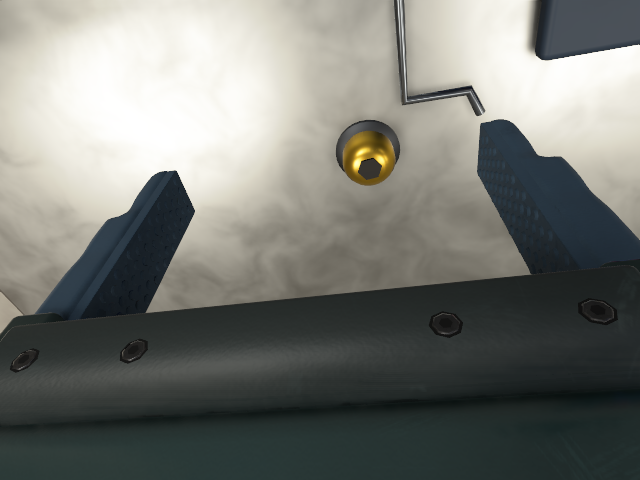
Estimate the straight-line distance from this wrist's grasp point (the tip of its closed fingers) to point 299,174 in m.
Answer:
0.22

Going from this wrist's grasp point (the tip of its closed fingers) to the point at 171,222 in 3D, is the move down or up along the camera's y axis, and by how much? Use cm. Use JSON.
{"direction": "down", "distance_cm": 2.0}

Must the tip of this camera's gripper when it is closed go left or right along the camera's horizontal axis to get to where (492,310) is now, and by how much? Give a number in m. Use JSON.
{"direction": "right", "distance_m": 0.024}

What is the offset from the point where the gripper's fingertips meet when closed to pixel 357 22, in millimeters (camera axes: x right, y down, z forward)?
(25, -131, 139)

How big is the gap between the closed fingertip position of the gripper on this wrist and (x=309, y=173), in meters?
0.22

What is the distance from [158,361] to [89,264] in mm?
62

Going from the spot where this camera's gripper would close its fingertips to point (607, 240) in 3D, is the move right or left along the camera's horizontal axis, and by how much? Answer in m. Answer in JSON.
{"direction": "right", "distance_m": 0.058}

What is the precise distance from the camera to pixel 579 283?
0.198 ft

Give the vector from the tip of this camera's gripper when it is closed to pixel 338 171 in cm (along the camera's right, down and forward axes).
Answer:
(1.5, -3.7, 21.6)

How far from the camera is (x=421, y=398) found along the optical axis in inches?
2.08

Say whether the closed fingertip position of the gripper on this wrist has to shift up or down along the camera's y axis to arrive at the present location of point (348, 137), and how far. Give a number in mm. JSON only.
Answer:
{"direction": "up", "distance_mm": 61}

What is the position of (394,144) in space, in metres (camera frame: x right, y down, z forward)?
(0.064, -0.081, 0.341)

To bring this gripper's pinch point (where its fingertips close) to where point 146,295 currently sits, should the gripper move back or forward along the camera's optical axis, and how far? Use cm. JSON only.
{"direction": "back", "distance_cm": 2.8}

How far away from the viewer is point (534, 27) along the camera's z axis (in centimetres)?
28.7

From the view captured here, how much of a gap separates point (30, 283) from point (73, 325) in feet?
1.64

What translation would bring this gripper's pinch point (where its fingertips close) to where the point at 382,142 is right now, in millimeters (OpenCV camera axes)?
(48, -52, 171)

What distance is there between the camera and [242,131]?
345 mm

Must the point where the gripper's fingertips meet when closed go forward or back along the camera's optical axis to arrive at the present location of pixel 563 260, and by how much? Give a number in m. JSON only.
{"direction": "back", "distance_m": 0.066}

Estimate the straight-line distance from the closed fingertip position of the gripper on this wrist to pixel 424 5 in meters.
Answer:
0.20

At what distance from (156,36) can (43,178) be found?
189 mm
